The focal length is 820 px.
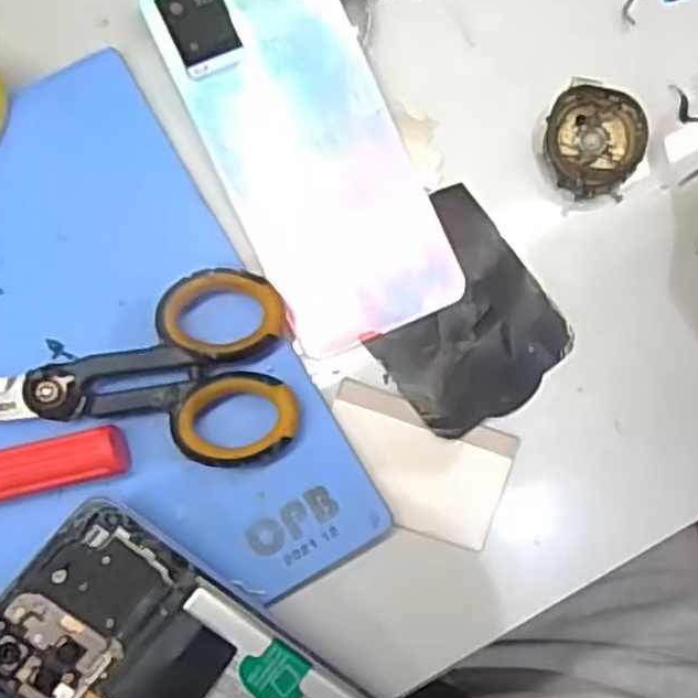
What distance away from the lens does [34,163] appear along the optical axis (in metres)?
0.355

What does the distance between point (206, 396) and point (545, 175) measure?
16.8cm

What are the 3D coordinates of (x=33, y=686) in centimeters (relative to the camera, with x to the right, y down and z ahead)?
(-10.7, 11.9, 29.8)

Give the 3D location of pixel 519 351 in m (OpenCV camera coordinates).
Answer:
(0.073, 0.002, 0.340)

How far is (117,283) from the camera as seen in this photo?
1.140 ft

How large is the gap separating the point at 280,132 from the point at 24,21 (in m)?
0.109

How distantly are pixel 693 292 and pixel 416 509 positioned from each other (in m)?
0.153

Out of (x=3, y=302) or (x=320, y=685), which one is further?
(x=3, y=302)

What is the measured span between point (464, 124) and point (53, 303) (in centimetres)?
18.1

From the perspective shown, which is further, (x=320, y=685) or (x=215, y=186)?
(x=215, y=186)

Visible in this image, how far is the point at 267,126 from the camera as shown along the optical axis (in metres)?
0.354

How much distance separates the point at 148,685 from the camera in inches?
11.70

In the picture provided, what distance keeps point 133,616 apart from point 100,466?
0.184 ft

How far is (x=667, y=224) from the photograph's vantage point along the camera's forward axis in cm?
34.4

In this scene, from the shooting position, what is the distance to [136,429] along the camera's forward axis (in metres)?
0.333

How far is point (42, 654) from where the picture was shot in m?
0.301

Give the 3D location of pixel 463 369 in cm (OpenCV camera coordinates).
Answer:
(4.9, 1.0, 33.7)

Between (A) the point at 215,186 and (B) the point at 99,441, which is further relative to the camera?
(A) the point at 215,186

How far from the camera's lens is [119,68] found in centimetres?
36.4

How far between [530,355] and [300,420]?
0.325 ft

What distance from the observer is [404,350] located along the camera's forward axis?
341 millimetres
